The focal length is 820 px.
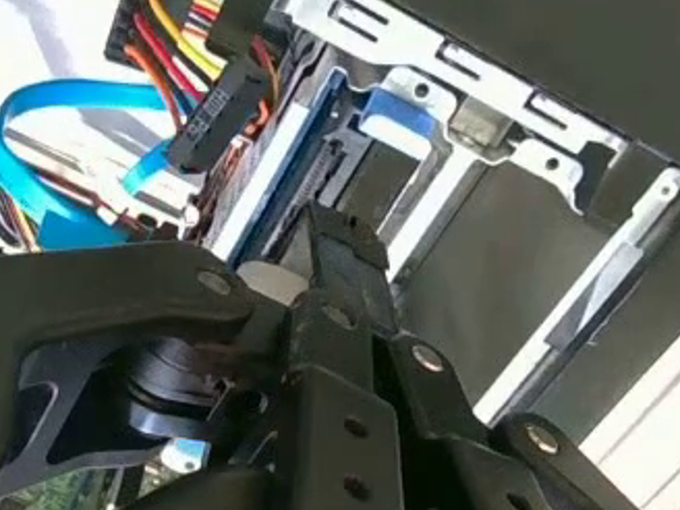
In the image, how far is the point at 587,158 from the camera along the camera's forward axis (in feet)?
0.64

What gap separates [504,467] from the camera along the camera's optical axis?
0.351 ft

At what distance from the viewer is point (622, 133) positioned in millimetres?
180

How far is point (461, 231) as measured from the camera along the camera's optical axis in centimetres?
35.0

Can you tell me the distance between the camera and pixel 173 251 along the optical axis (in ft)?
0.39

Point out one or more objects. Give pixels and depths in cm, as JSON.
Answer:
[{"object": "disk", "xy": [312, 154], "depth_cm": 20.4}]

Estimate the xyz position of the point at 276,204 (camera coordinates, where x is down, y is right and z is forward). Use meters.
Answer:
(-0.013, -0.016, 0.210)

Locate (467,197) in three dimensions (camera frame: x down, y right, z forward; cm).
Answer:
(-2.4, 5.5, 36.3)

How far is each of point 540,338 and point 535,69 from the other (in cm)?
7.0

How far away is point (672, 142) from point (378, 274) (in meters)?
0.07

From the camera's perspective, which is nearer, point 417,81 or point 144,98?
point 417,81

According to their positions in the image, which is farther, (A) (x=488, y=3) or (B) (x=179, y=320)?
(A) (x=488, y=3)

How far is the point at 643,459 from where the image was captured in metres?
0.45

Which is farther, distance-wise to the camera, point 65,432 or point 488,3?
point 488,3

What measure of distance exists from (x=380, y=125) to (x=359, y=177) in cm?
1.9

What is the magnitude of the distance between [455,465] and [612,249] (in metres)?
0.11

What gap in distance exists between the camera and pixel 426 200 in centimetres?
20.5

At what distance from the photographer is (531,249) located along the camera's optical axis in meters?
0.27
